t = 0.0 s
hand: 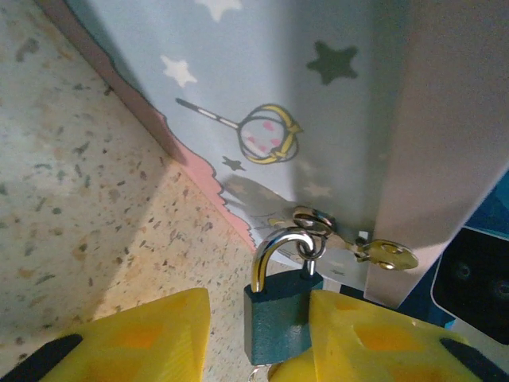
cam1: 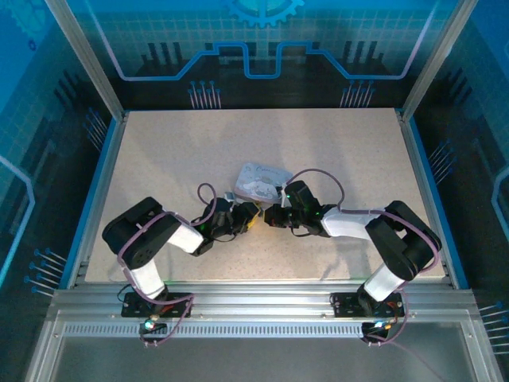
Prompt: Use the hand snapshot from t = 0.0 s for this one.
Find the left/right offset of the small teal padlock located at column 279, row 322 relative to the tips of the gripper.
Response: right 0.006 m

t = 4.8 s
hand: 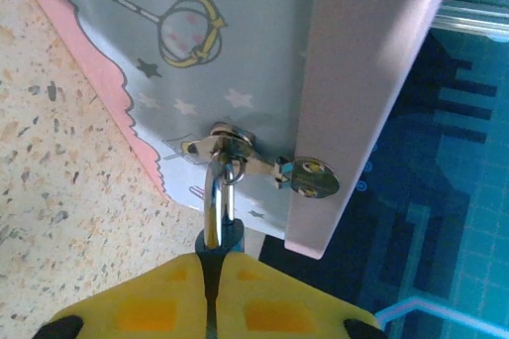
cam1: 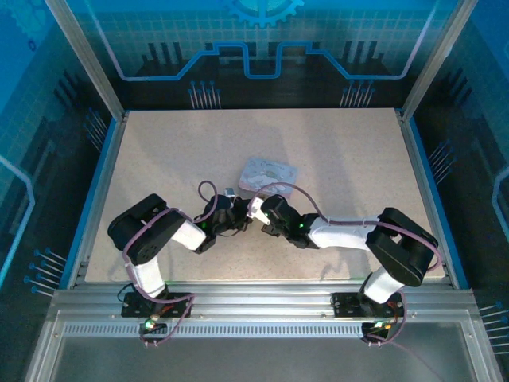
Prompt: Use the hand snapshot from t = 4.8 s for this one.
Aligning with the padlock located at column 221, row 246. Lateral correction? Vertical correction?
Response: right 0.002 m, then up 0.009 m

